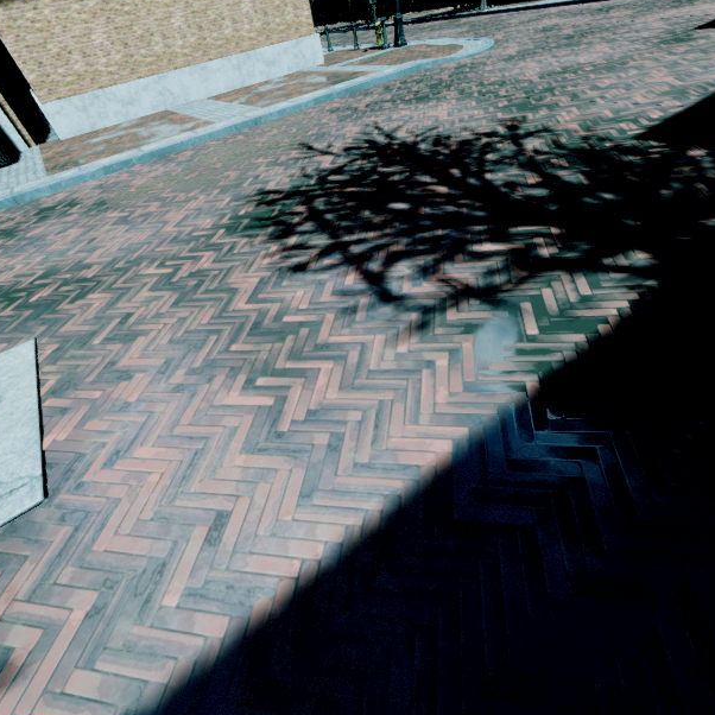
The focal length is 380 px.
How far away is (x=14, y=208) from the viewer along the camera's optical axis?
717cm

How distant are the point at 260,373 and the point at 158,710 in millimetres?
1752

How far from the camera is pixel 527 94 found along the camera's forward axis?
6.89 m

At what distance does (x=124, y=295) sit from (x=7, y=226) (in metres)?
4.45

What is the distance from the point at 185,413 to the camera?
252 cm

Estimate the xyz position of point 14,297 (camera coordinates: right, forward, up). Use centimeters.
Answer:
(-380, 434, 66)

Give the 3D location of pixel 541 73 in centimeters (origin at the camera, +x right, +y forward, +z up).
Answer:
(384, 794, 593)

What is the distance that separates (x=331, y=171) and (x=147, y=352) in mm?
3892

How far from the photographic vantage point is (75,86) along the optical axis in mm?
11276

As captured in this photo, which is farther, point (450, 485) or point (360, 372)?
point (360, 372)

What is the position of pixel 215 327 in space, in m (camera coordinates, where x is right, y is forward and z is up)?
(-1.18, 3.20, 0.25)

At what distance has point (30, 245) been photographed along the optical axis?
18.2 feet

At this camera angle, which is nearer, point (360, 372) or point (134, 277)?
point (360, 372)

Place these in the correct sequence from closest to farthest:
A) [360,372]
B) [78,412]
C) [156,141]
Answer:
[360,372]
[78,412]
[156,141]

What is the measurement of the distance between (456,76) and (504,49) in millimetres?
3227

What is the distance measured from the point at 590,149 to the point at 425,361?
406 cm

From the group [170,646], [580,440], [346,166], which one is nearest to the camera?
[170,646]

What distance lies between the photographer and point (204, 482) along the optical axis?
2.11m

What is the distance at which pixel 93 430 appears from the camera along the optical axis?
2.57 m

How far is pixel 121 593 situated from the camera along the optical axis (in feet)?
5.78

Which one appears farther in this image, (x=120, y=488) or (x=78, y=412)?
(x=78, y=412)

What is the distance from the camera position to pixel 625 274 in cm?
276

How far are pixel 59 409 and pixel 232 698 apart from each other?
236 cm
